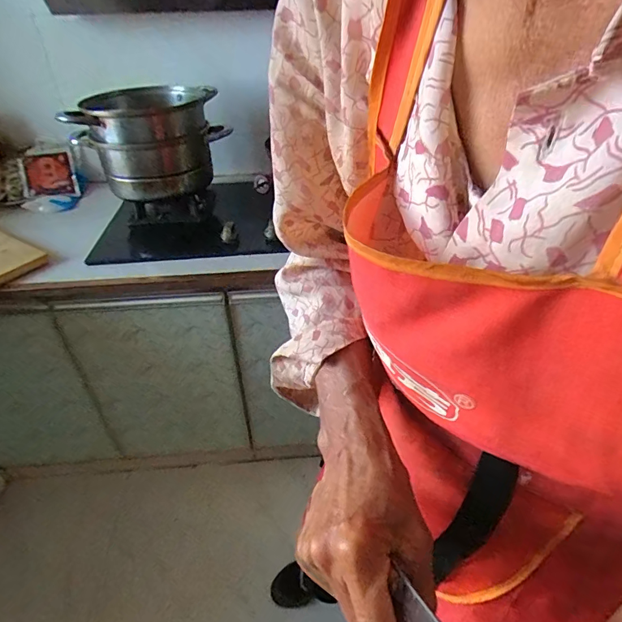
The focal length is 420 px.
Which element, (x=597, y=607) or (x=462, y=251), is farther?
(x=597, y=607)

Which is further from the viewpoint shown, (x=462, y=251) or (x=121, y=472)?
(x=121, y=472)

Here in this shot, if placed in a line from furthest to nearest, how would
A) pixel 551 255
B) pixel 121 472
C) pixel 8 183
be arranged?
1. pixel 121 472
2. pixel 8 183
3. pixel 551 255

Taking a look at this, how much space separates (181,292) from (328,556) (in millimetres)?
726

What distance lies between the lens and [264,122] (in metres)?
1.226

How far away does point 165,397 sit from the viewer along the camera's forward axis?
1.136 m

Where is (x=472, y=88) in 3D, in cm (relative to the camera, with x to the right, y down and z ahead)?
(7.0, -9.7, 18.3)

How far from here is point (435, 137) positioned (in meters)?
0.188

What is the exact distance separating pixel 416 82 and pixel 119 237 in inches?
40.84

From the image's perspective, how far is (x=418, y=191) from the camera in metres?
0.202

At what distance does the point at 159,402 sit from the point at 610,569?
1058 millimetres

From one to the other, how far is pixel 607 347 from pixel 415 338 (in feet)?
0.266

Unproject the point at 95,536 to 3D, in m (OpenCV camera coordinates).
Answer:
(-0.656, 0.687, 1.274)

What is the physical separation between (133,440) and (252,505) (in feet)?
1.311

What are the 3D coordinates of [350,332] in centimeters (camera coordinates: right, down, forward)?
(3.2, 1.7, 33.8)

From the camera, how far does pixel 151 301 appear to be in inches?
35.82

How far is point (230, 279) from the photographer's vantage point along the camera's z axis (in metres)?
0.883

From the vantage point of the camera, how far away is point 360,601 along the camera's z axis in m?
0.225

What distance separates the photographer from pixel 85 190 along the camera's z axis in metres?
1.218

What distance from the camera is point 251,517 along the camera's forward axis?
1217 millimetres

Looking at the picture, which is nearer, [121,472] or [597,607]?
[597,607]

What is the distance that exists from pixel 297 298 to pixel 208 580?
1.062 meters

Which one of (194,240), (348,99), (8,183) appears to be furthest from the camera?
(8,183)
